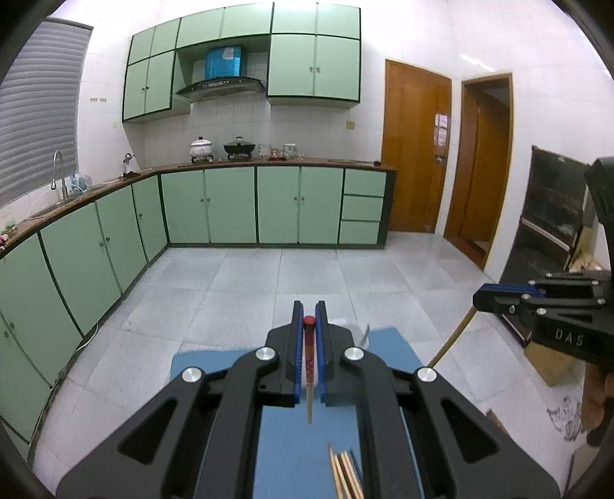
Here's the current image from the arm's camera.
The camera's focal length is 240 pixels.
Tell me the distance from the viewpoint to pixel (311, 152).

I'd say 2.29 meters.

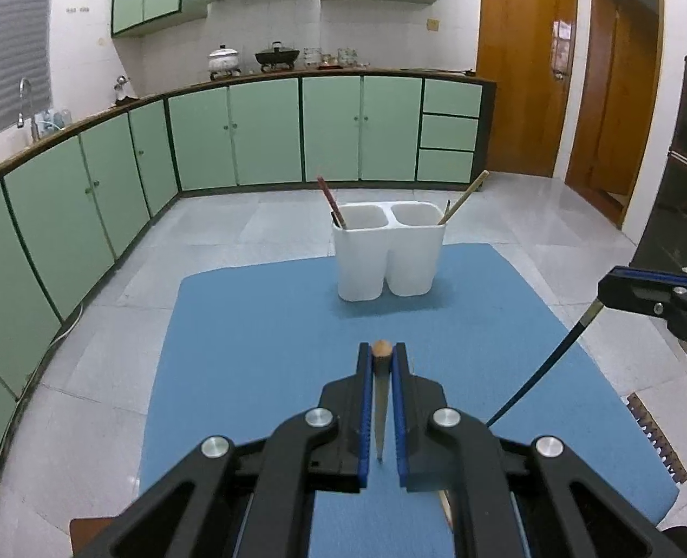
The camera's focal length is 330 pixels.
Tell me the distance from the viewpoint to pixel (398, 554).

I'd say 0.21 meters.

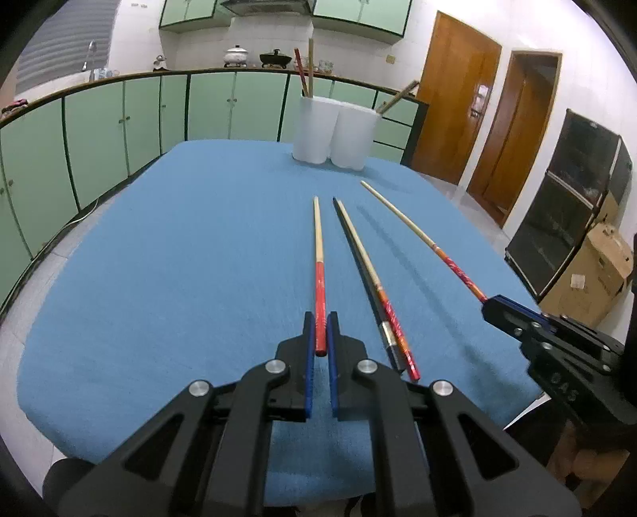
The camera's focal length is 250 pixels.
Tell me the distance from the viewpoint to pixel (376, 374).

I'd say 0.07 meters.

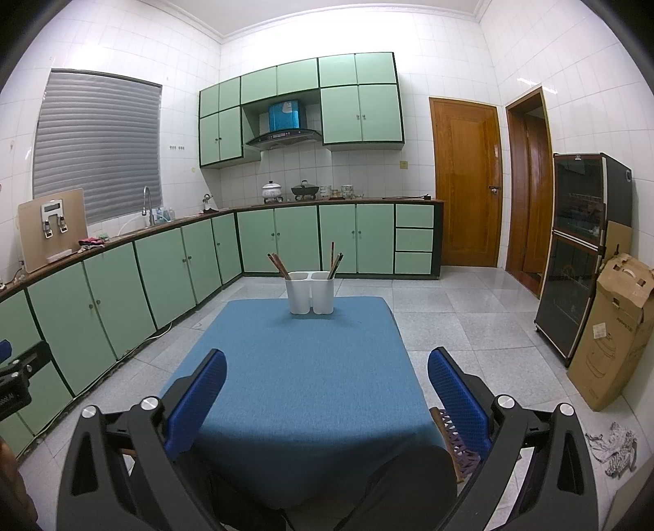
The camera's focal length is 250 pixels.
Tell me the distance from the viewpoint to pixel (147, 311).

I'd say 1.44 meters.

